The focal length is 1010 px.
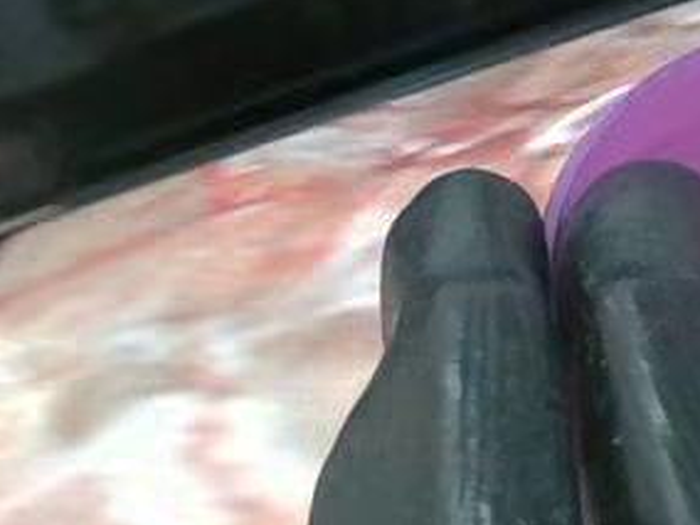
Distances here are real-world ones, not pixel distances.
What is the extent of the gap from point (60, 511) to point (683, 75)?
373 millimetres

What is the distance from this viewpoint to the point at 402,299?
0.282ft

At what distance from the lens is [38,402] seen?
1.738 feet

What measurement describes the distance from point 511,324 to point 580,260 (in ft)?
0.049

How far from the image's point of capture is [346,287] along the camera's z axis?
0.522 m

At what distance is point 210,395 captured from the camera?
468 millimetres

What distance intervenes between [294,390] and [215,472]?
53mm

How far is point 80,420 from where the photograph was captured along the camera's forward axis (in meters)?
0.496

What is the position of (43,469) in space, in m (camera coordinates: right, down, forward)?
(-0.132, 0.090, 0.465)

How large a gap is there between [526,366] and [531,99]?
666 mm

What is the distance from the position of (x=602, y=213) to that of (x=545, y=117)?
1.957ft

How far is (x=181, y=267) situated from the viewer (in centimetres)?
64.0

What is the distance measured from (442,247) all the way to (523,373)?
0.024 meters

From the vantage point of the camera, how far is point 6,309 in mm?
688

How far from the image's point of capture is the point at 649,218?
0.291 ft

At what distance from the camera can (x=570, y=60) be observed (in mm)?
763

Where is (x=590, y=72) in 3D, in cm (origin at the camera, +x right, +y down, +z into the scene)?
(17.9, -14.1, 71.9)

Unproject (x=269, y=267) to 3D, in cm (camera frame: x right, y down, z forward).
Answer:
(-4.4, 0.2, 58.4)
